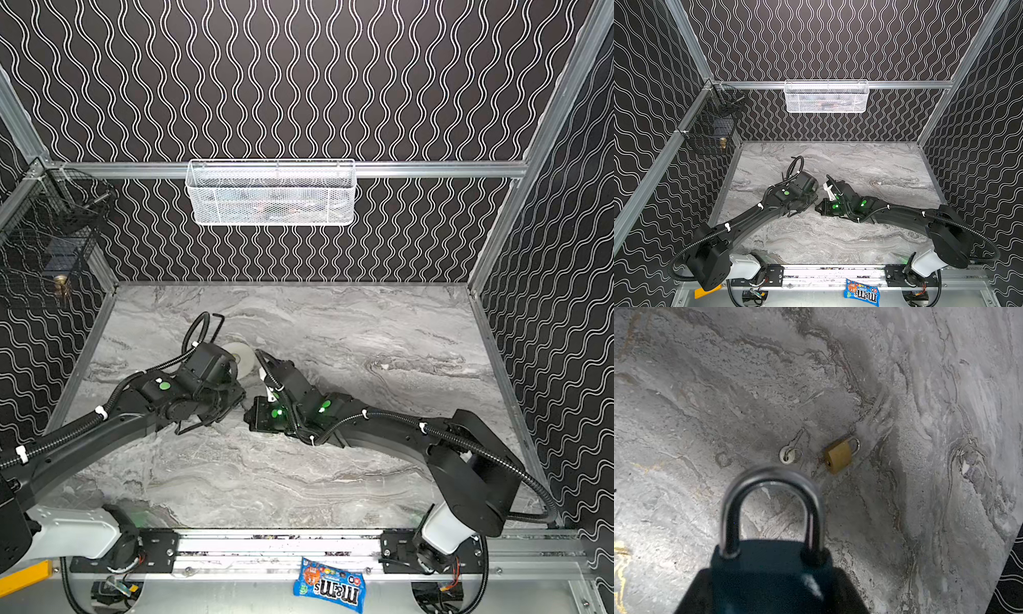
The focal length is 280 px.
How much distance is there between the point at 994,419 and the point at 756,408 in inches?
16.10

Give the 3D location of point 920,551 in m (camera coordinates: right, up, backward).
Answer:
(0.135, -0.113, -0.430)

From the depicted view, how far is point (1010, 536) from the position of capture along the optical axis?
630mm

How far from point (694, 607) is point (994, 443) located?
1.721ft

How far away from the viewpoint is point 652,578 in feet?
0.65

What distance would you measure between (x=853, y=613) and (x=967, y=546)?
0.51 metres

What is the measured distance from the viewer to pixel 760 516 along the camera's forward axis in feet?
0.80

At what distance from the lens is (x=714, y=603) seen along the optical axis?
0.08m

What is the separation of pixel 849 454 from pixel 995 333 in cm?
30.1

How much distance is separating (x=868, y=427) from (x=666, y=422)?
0.657 ft

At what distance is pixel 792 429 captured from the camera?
242 mm

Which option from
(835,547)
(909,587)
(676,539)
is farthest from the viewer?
(909,587)

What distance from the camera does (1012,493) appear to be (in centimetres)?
58.4

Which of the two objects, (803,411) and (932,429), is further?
(932,429)

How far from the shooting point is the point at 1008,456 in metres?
0.54

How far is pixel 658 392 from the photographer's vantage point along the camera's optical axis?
0.544 feet

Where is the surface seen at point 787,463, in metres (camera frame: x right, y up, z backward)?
(-0.030, -0.001, -0.248)

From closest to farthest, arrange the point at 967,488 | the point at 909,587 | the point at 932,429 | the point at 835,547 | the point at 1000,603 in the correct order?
the point at 835,547 < the point at 932,429 < the point at 909,587 < the point at 967,488 < the point at 1000,603

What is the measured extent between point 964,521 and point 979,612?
227 mm

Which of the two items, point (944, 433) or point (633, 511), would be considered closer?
point (633, 511)

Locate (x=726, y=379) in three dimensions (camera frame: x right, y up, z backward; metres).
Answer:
(-0.069, 0.056, -0.193)

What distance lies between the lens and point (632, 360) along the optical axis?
15.1 cm

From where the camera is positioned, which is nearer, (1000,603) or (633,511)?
(633,511)
